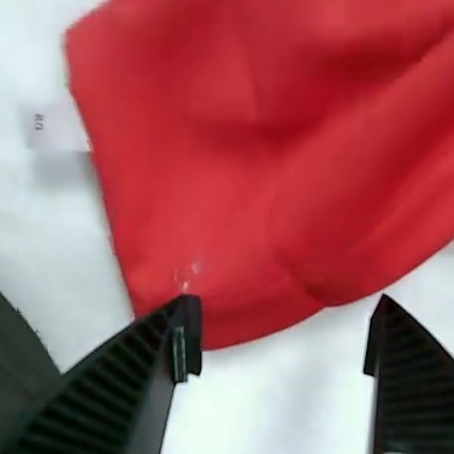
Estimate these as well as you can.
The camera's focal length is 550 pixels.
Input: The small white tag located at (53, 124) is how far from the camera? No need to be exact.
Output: 6 in.
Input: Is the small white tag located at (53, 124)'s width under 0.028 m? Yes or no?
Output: Yes.
